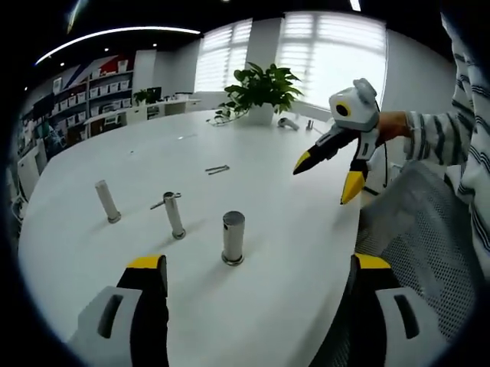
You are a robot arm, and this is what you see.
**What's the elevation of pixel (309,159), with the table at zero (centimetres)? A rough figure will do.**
Roughly 7 centimetres.

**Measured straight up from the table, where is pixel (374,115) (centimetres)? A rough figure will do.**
Roughly 18 centimetres.

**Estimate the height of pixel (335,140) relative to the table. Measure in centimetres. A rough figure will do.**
Roughly 11 centimetres.

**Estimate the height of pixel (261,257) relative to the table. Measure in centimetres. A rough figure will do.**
Roughly 0 centimetres.

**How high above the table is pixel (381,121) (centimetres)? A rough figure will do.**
Roughly 18 centimetres.

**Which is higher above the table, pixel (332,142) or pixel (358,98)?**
Pixel (358,98).

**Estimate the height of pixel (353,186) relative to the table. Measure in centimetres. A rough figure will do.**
Roughly 8 centimetres.

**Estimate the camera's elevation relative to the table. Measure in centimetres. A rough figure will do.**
Roughly 16 centimetres.

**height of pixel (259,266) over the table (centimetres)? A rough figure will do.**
Roughly 0 centimetres.

